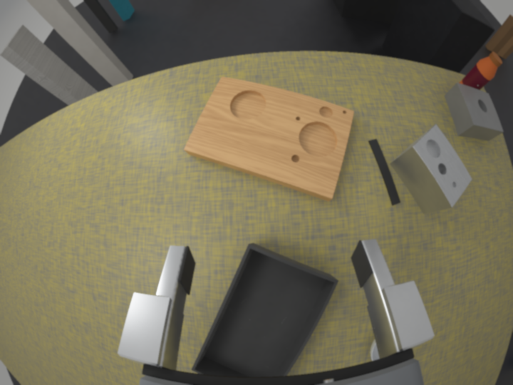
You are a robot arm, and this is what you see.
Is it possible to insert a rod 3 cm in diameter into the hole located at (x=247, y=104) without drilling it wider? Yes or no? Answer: Yes
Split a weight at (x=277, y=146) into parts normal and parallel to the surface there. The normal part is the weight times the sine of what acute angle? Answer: 90 deg
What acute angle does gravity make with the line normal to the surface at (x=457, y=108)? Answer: 90 deg
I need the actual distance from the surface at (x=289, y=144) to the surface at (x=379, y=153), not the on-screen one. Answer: 14 cm
